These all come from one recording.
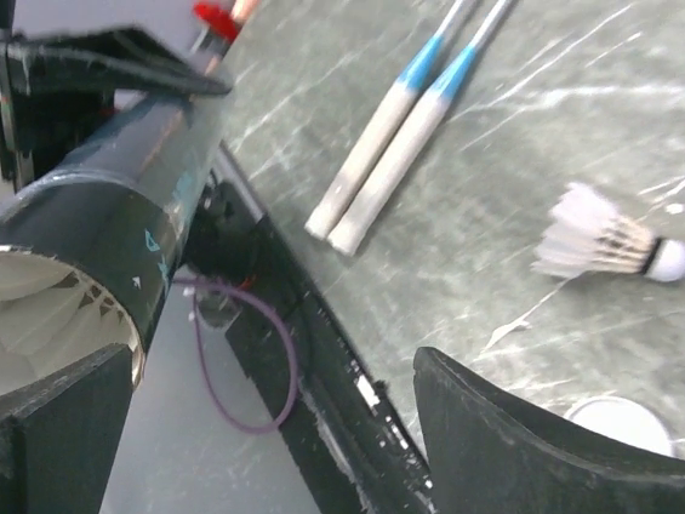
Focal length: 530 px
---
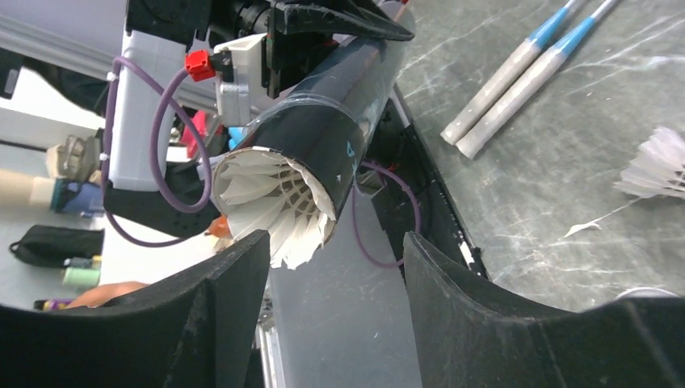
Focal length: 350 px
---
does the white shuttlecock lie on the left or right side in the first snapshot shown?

Right.

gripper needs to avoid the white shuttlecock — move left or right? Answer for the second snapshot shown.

Left.

